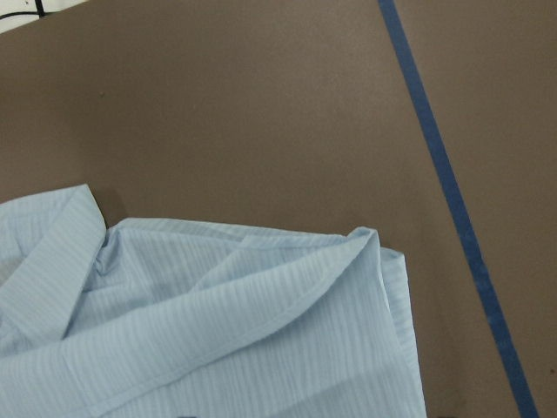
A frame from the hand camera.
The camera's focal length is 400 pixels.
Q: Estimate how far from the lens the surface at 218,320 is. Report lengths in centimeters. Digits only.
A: 26.6
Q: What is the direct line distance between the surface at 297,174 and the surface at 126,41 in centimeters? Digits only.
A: 16.6
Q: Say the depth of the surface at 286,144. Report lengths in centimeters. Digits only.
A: 27.8
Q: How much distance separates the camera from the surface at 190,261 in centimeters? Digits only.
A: 27.5
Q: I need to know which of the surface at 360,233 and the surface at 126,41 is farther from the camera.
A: surface at 126,41
